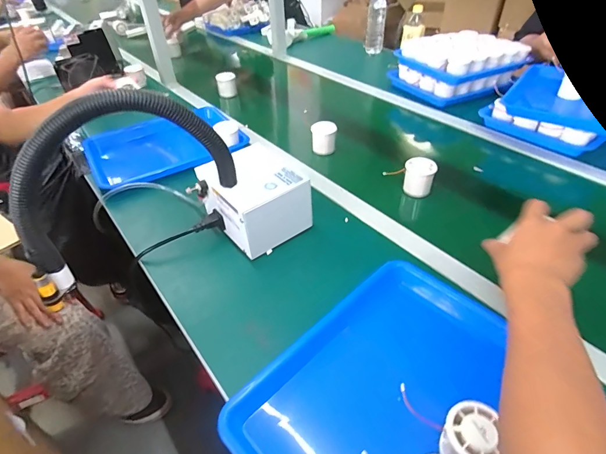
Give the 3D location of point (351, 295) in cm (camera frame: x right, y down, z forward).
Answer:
(6.6, 9.4, 50.6)

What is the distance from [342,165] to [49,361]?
0.918m

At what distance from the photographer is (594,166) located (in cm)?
78.7

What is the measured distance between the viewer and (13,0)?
196.8cm

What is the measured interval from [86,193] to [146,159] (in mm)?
165

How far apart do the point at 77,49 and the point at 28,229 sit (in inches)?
36.76

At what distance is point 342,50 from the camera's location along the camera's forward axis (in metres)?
1.489

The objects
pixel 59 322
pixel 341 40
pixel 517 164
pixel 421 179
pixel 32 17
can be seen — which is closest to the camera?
pixel 421 179

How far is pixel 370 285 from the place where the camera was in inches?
20.70

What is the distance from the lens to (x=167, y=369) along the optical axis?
1.177 m

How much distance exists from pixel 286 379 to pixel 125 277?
2.728 ft

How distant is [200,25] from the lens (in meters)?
1.711

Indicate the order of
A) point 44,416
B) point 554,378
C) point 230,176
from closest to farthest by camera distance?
point 554,378, point 230,176, point 44,416

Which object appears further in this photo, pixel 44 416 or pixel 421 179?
pixel 44 416

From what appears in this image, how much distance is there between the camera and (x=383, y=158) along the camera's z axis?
112.8 centimetres

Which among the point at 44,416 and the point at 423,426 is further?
the point at 44,416

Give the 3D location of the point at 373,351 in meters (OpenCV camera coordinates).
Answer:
(0.088, 0.156, 0.463)

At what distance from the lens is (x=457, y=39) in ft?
3.551

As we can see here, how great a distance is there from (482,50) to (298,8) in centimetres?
122.2

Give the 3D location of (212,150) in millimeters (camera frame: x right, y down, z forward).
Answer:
(-131, -111, 535)

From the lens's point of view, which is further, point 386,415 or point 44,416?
point 44,416

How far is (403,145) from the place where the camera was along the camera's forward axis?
3.595ft

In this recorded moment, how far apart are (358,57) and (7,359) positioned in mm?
1626
